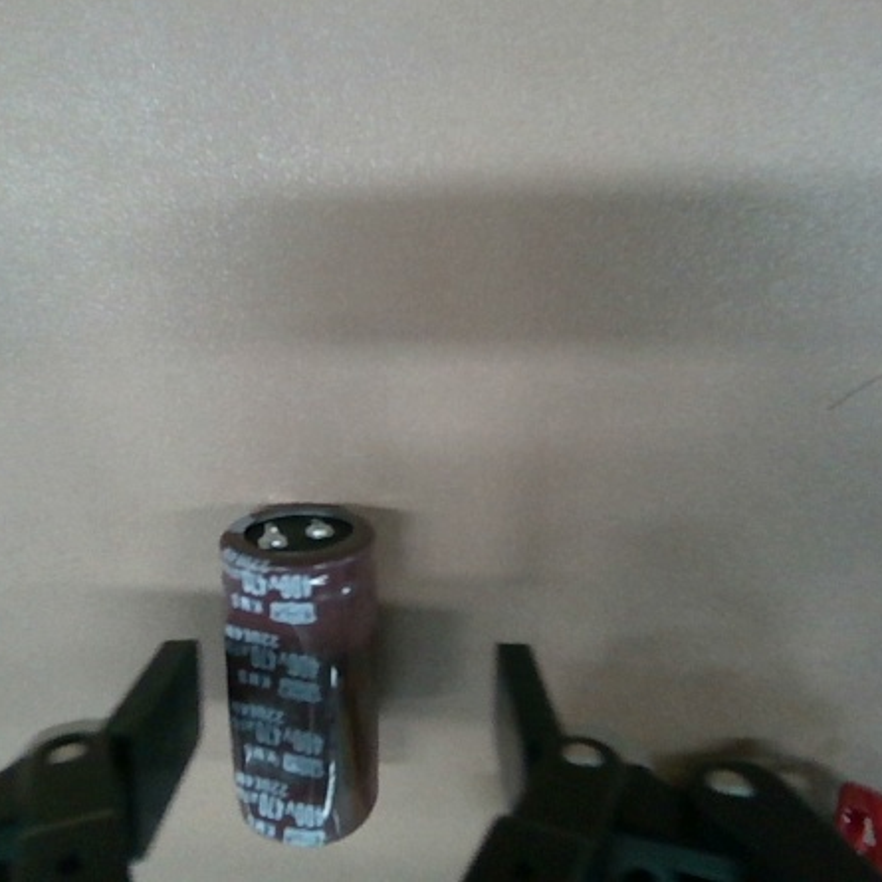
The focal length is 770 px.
Q: Locate a brown capacitor and estimate the distance from the camera (centimetres). If something is missing from the image, reply "NOT_FOUND".
A: 298,676, 14.2 centimeters
